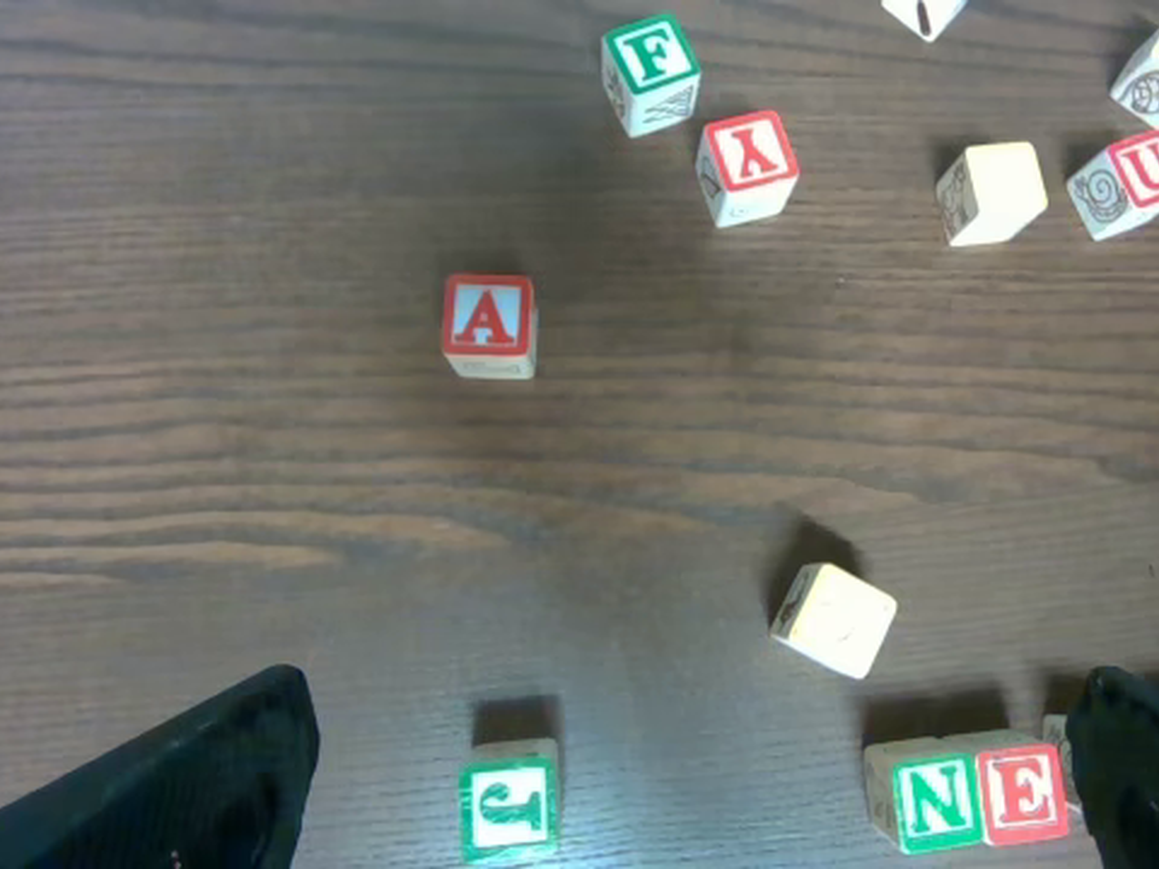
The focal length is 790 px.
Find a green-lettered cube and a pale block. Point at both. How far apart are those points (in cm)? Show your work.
Green-lettered cube: at (650, 71), depth ≈ 30.3 cm
Pale block: at (988, 184), depth ≈ 30.9 cm
Gap in the image plane ≈ 14.0 cm
Depth gap = 30.9 − 30.3 = 0.6 cm
Distance = √(gap in the image plane² + depth gap²) = √(14.0² + 0.6²) = 14.0 cm
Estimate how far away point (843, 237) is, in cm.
33.2
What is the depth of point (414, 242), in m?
0.311
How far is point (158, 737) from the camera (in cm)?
7.3
